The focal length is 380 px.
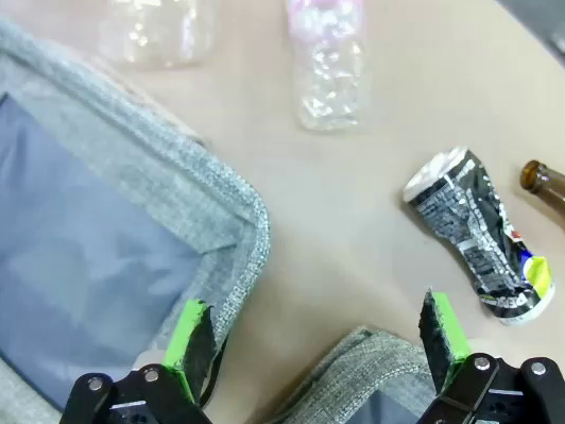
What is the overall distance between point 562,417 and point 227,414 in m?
0.23

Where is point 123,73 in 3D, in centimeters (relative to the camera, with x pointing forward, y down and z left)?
(26.6, -10.5, 12.3)

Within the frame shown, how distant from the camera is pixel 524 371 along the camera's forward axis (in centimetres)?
8.7

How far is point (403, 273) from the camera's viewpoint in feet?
0.88

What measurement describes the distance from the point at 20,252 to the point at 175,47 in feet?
0.63

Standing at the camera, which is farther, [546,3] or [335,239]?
[546,3]

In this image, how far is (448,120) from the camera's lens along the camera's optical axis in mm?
285

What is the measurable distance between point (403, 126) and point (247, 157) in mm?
120

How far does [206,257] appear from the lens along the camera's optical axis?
0.25 m

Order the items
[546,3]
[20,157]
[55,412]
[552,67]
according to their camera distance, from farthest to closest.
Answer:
[546,3] > [552,67] > [20,157] > [55,412]

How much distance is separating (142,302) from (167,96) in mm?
148

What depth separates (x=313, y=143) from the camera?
10.75 inches

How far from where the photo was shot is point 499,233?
22.9 centimetres

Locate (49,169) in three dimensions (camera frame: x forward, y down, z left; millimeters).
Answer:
(243, -31, 169)

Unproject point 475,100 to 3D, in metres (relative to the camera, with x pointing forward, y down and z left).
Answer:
(0.290, -0.096, -0.162)

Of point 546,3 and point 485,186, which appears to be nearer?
point 485,186

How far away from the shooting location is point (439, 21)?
0.968 feet

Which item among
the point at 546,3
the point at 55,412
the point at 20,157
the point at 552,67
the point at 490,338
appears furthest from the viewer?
the point at 546,3

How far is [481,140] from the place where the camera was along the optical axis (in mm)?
286

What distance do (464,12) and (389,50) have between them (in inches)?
4.00

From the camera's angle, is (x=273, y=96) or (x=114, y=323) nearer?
(x=114, y=323)

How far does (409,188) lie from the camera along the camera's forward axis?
0.873 feet

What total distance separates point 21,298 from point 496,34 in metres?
0.46
